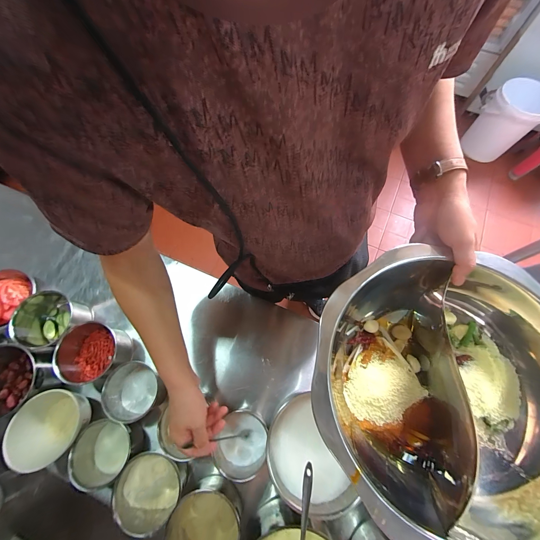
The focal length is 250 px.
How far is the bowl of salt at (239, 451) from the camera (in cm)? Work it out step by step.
Opposite edges: (239, 410), (239, 482)
Actual span ≈ 16.1 cm
Span in pixels = 482 − 410 = 72 px
Depth = focal length × actual span ÷ span in pixels = 250 × 16.1 ÷ 72 = 55.9 cm
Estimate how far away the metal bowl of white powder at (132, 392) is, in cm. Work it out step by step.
Opposite edges: (129, 361), (129, 423)
Actual span ≈ 14.4 cm
Span in pixels = 423 − 361 = 62 px
Depth = focal length × actual span ÷ span in pixels = 250 × 14.4 ÷ 62 = 58.1 cm
